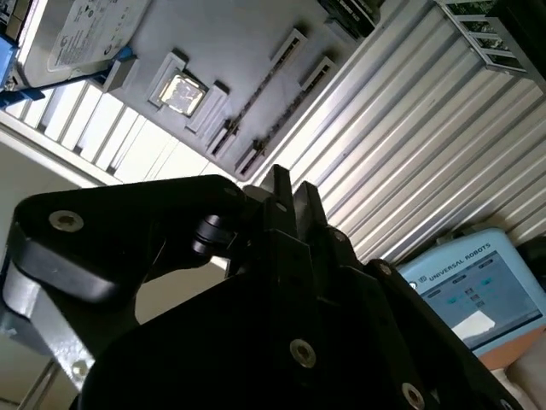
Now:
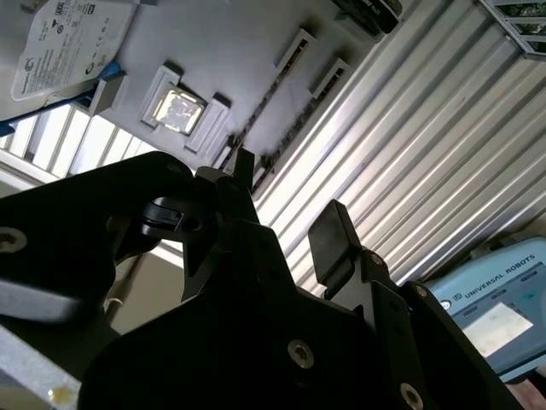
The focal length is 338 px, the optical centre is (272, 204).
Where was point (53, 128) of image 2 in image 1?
[66, 103]
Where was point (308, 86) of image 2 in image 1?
[298, 80]
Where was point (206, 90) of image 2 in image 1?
[207, 77]
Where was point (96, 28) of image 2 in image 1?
[117, 15]
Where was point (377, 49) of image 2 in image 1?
[360, 51]
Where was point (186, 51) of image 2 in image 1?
[192, 41]
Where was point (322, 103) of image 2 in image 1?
[309, 95]
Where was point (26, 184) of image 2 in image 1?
[38, 155]
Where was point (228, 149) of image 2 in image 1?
[224, 131]
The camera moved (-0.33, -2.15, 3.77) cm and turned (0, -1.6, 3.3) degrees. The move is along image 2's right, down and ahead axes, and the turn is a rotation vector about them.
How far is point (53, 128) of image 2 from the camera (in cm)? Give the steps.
Match in image 1: (66, 103)
Lens distortion: small
Corrected for the turn = (66, 103) rotated by (0, 1.6, -3.3) degrees = (73, 116)
Disparity in x = 73 - 53 = 20 px
Pixels from centre = 73 - 272 = -199 px
Depth = (focal length * move right - pixels from centre * move ahead) / disparity = (338 * (-0.33) - (-199) * 3.77) / 20 = (-111.54 - (-750.23)) / 20 = 638.69 / 20 = 31.9 cm
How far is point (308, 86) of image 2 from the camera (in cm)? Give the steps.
Match in image 1: (298, 80)
Lens distortion: small
Corrected for the turn = (298, 80) rotated by (0, 1.6, -3.3) degrees = (300, 78)
Disparity in x = 300 - 308 = -8 px, too small to triangulate
Depth by eye ~ 29.0 cm
